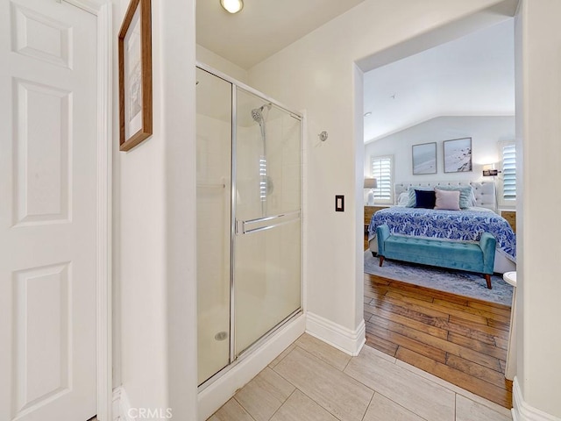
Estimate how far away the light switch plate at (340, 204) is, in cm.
168.4
